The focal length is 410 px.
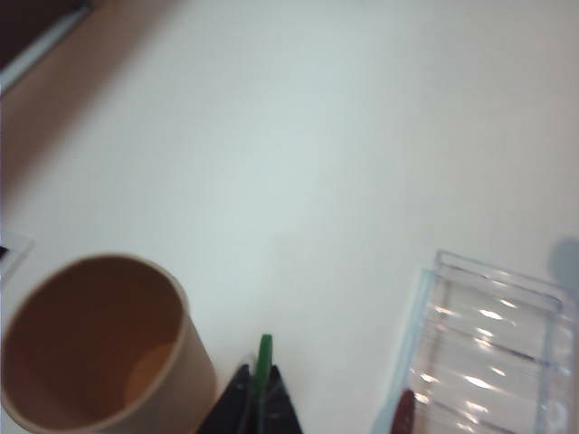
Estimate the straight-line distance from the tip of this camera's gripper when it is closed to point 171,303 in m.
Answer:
0.123

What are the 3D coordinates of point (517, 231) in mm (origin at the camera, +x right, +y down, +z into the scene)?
(146, 9, 275)

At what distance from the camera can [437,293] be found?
0.256 meters

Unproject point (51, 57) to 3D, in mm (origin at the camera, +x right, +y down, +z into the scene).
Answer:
(-265, -173, 444)

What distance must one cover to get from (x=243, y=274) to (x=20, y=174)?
0.224m

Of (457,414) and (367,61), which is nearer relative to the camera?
(457,414)

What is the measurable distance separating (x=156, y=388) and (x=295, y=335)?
0.111 m

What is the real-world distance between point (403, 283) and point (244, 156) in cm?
16.3

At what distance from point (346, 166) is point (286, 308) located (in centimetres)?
12.5

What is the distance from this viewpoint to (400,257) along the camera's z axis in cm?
27.2

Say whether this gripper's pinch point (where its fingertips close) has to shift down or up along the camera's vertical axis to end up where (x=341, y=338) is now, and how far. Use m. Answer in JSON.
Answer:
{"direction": "down", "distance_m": 0.034}

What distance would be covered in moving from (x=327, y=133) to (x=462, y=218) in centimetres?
12.9

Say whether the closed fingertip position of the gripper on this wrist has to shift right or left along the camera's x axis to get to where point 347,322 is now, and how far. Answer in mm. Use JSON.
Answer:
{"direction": "right", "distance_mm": 40}

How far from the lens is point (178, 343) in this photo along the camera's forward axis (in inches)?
6.33

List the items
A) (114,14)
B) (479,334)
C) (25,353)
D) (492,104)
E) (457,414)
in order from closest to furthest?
(25,353), (457,414), (479,334), (492,104), (114,14)

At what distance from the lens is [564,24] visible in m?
0.400

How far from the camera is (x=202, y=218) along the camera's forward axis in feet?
1.005

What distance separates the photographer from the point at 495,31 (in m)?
0.404

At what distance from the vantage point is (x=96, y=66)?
16.81 inches

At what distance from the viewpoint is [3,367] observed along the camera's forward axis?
158 mm

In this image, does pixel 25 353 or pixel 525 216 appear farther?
pixel 525 216

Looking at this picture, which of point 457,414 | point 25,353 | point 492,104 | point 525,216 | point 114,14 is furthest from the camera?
point 114,14

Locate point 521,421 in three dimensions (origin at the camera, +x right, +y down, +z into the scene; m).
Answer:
(0.115, 0.105, 0.212)

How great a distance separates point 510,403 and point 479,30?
347 mm

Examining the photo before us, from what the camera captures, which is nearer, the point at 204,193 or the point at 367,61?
the point at 204,193

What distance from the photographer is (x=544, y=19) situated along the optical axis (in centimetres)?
40.8

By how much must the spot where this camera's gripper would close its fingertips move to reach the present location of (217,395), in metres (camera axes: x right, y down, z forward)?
(-0.036, 0.063, 0.140)
